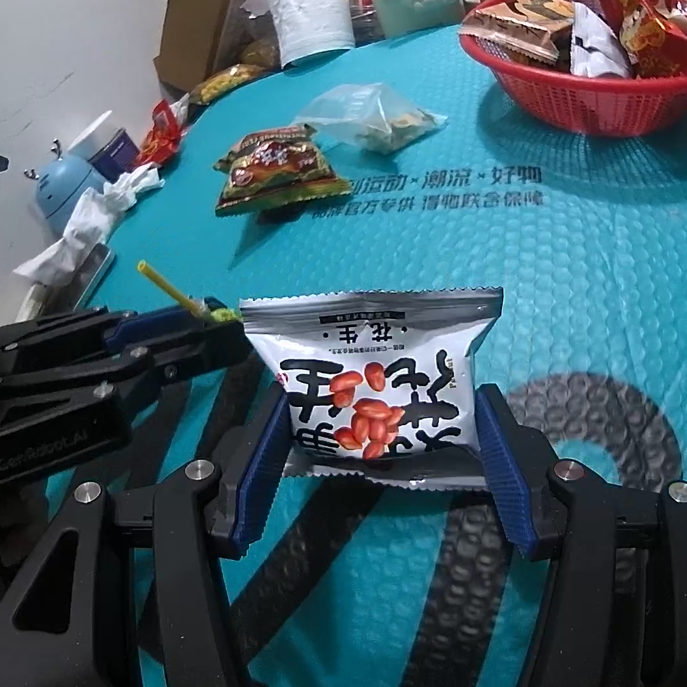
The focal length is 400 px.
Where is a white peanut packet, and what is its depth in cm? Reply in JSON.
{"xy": [373, 372], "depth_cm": 11.2}
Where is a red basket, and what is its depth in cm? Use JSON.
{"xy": [579, 104], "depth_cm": 17.7}
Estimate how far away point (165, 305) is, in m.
0.245
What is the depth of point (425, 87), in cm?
29.5
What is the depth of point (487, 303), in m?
0.109
